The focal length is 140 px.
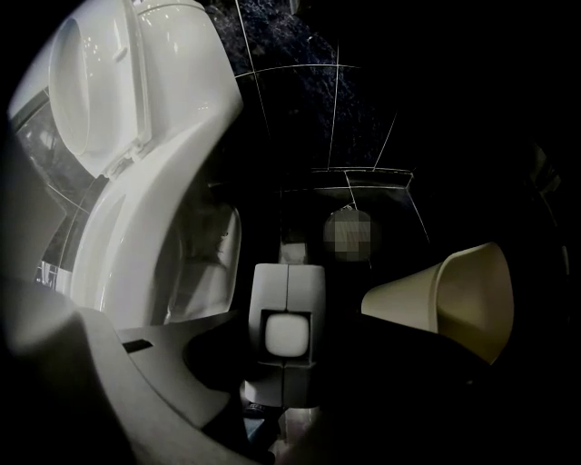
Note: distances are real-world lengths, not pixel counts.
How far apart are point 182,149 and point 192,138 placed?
0.03 m

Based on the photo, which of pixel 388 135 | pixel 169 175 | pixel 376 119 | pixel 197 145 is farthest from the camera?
pixel 388 135

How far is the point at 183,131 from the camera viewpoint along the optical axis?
159mm

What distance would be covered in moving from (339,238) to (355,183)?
0.908ft

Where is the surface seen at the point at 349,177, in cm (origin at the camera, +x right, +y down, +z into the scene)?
(25.5, -25.7, 56.2)

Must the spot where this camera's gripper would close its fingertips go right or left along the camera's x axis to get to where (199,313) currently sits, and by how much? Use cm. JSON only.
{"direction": "left", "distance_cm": 25.4}

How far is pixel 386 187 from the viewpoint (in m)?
0.52

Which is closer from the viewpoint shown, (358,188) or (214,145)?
(214,145)

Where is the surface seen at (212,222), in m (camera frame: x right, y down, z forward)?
(-0.271, -0.041, 0.432)

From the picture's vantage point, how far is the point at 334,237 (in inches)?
18.31

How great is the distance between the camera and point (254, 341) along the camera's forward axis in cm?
6.7

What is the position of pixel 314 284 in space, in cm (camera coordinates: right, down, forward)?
(1.2, 2.6, 7.0)

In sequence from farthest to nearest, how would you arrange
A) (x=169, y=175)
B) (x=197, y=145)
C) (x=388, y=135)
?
(x=388, y=135) → (x=197, y=145) → (x=169, y=175)

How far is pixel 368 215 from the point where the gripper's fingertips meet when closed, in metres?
0.49

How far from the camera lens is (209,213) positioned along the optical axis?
1.356ft

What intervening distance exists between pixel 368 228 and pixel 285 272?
1.584ft

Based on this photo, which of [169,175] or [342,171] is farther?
[342,171]

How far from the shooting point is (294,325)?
0.07 meters

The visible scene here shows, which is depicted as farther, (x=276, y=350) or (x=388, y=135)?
(x=388, y=135)

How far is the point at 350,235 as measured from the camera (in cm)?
46.0

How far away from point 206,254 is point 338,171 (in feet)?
2.04

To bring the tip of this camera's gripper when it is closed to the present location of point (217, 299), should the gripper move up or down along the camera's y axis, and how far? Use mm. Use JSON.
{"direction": "down", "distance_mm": 145}

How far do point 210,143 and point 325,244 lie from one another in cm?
41.7

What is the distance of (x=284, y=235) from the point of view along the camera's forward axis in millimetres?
491

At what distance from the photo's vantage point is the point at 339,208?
0.51 meters

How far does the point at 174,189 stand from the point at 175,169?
0.090 ft

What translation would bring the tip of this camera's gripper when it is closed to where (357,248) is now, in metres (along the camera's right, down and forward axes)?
(0.229, -0.008, 0.334)
